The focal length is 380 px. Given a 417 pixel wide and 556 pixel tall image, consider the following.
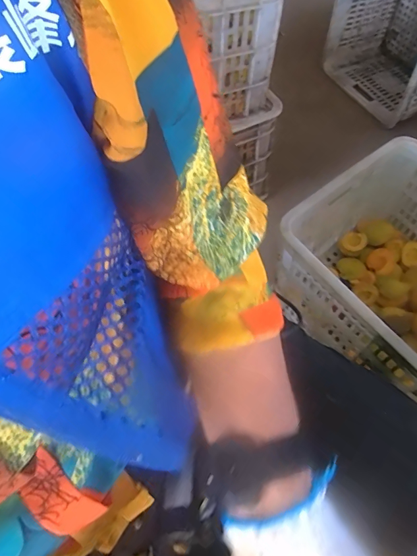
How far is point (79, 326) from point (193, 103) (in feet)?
0.409

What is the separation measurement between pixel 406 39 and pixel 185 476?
138.4 centimetres

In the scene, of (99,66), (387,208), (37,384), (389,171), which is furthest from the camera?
(387,208)

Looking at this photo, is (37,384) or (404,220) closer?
(37,384)

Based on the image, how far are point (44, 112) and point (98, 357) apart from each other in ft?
0.395

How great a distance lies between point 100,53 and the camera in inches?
5.10

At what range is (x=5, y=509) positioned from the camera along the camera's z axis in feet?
0.763

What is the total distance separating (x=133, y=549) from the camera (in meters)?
0.663

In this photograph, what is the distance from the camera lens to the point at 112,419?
196 mm

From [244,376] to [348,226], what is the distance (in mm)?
648

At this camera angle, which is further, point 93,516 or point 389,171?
point 389,171

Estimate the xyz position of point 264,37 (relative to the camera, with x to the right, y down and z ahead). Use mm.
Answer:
(93, -400, 562)

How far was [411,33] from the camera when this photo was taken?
1.049 meters

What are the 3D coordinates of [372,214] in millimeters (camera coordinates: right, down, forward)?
(381, -151, 820)

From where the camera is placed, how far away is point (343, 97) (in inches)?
43.23

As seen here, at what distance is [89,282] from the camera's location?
183mm

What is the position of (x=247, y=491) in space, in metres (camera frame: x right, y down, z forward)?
(0.025, 0.119, 0.240)

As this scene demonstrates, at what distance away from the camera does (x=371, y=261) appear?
78.2 centimetres

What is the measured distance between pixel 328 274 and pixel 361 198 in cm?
30.3

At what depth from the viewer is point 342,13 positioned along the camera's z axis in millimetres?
985

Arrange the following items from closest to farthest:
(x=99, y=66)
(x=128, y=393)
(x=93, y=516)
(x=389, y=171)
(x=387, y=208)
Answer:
(x=99, y=66)
(x=128, y=393)
(x=93, y=516)
(x=389, y=171)
(x=387, y=208)

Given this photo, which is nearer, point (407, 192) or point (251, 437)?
point (251, 437)

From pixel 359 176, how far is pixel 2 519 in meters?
0.652
